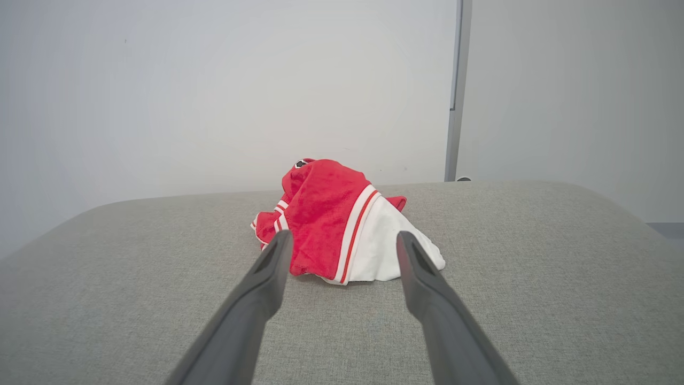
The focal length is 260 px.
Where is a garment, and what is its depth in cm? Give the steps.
Pixel: (343, 221)
Edge pixels: (326, 281), (378, 192)
Size in pixels = √((378 - 326)² + (281 - 192)²) = 103 px
True size ≈ 10.8 cm
Depth = focal length · true size / size in pixels = 260 · 10.8 / 103 = 27.3 cm
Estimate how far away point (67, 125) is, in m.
0.701
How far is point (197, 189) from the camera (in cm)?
75.6
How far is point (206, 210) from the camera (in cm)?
47.3
